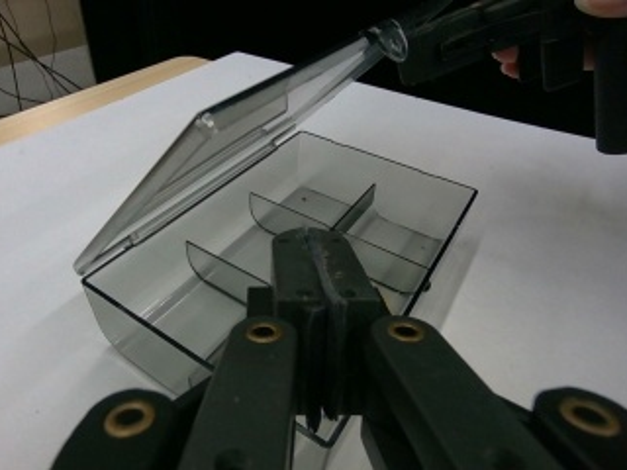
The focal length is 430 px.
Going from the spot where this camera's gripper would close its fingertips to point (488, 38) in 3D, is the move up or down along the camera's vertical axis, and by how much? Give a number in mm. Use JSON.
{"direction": "up", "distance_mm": 103}

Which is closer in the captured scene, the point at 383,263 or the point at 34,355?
the point at 34,355

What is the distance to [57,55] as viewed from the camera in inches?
57.89

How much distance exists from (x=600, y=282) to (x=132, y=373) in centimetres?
27.4

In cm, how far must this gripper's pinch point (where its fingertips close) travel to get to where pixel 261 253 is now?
15.0

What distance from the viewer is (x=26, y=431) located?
0.17 m

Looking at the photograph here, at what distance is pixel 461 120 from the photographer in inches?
17.67

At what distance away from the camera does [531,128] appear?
449 millimetres

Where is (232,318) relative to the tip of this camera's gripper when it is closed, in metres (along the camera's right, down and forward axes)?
(-0.041, 0.036, 0.106)

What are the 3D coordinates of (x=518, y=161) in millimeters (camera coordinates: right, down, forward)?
(178, -64, 390)

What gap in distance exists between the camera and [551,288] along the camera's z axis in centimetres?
26.7

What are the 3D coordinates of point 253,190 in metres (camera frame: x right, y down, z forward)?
(-0.039, -0.028, 0.270)

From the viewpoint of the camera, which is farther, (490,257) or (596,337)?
(490,257)

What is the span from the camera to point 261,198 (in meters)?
0.27

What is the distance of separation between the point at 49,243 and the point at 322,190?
186 millimetres

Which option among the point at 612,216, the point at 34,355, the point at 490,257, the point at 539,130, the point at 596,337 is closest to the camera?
the point at 34,355

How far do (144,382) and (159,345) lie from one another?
0.133 ft

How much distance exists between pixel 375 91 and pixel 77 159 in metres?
0.33

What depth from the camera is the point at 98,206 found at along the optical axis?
11.20 inches

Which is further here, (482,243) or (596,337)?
(482,243)

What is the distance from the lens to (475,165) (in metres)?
0.38

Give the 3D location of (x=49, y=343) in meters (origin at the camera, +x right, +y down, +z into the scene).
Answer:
(-0.130, 0.054, 0.197)

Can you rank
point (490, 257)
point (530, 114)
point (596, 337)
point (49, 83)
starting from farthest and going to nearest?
1. point (49, 83)
2. point (530, 114)
3. point (490, 257)
4. point (596, 337)

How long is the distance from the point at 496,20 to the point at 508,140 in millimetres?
236

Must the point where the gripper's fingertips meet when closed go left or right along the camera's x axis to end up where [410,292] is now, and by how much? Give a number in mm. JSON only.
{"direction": "right", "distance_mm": 55}

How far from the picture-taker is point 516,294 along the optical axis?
25.9 cm

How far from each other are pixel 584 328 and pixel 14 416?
28.6 centimetres
